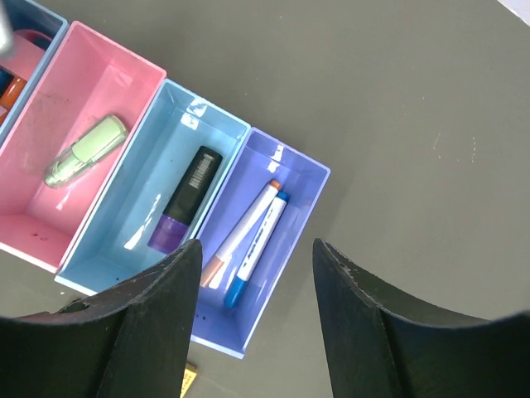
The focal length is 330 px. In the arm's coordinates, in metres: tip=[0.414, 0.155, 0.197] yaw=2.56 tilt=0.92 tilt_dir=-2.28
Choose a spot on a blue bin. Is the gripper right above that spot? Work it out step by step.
Blue bin: pixel (26, 14)
Going straight down, the gripper lands at: (228, 228)
Error right in the picture ≈ -0.160 m
Error up in the picture ≈ 0.164 m
Picture right, in the arm's axes = (cos(yaw), sin(yaw)) = (cos(2.56), sin(2.56)) = (-0.836, 0.549)
Picture up, in the arm's axes = (-sin(yaw), cos(yaw)) = (-0.549, -0.836)
Move = error right × picture right + error up × picture up = -0.160 × (-0.836, 0.549) + 0.164 × (-0.549, -0.836) = (0.044, -0.225) m
New position = tip + move = (0.414, 0.155) + (0.044, -0.225) = (0.458, -0.070) m
Length of the move = √(0.044² + (-0.225)²) = 0.229 m
Lined up (within 0.02 m)? 0.229 ≥ 0.02, so no
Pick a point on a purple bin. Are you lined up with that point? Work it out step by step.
Purple bin: pixel (225, 329)
Going straight down, the gripper lands at: (228, 228)
Error right in the picture ≈ -0.004 m
Error up in the picture ≈ -0.087 m
Picture right, in the arm's axes = (cos(yaw), sin(yaw)) = (cos(2.56), sin(2.56)) = (-0.836, 0.549)
Picture up, in the arm's axes = (-sin(yaw), cos(yaw)) = (-0.549, -0.836)
Move = error right × picture right + error up × picture up = -0.004 × (-0.836, 0.549) + (-0.087) × (-0.549, -0.836) = (0.051, 0.071) m
New position = tip + move = (0.414, 0.155) + (0.051, 0.071) = (0.465, 0.226) m
Length of the move = √(0.051² + 0.071²) = 0.087 m
Lined up (within 0.02 m)? 0.087 ≥ 0.02, so no
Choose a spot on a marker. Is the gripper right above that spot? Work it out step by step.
Marker: pixel (236, 290)
Going straight down, the gripper lands at: (228, 228)
Error right in the picture ≈ 0.008 m
Error up in the picture ≈ -0.059 m
Picture right, in the arm's axes = (cos(yaw), sin(yaw)) = (cos(2.56), sin(2.56)) = (-0.836, 0.549)
Picture up, in the arm's axes = (-sin(yaw), cos(yaw)) = (-0.549, -0.836)
Move = error right × picture right + error up × picture up = 0.008 × (-0.836, 0.549) + (-0.059) × (-0.549, -0.836) = (0.026, 0.054) m
New position = tip + move = (0.414, 0.155) + (0.026, 0.054) = (0.440, 0.209) m
Length of the move = √(0.026² + 0.054²) = 0.060 m
Lined up (within 0.02 m)? 0.060 ≥ 0.02, so no
